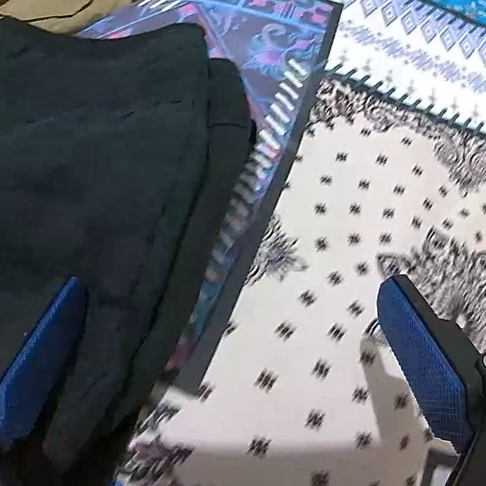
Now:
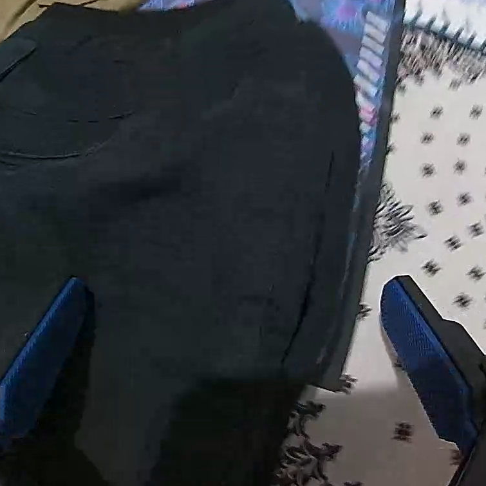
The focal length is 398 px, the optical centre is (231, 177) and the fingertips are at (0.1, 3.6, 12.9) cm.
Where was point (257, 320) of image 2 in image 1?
[116, 322]
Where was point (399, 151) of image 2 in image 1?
[295, 188]
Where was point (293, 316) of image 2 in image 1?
[145, 322]
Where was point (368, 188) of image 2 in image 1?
[257, 219]
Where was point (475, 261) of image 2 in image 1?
[356, 297]
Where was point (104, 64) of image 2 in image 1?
[40, 73]
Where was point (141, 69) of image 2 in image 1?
[70, 83]
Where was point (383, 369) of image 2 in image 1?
[242, 383]
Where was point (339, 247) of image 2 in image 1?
[204, 266]
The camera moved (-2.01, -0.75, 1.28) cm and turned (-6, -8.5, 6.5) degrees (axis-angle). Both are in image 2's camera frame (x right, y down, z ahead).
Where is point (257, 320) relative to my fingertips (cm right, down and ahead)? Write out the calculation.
Match in image 1: (116, 322)
Lens distortion: too large to triangulate
Depth by eye ~ 10.9 cm
Right of the camera ~ 0.8 cm
Down from the camera ~ 4.1 cm
Offset = (right, down, depth) - fingertips = (0.8, 4.1, 10.9) - (0.1, 3.6, 12.9) = (0.7, 0.5, -2.0) cm
Between the fingers? yes
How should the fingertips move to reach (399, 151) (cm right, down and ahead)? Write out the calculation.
Match in image 1: (295, 188)
Lens distortion: too large to triangulate
Depth by eye ~ 17.6 cm
Right of the camera ~ 7.9 cm
Down from the camera ~ -1.2 cm
Offset = (right, down, depth) - fingertips = (7.9, -1.2, 17.6) - (0.1, 3.6, 12.9) = (7.8, -4.8, 4.7) cm
Between the fingers? no
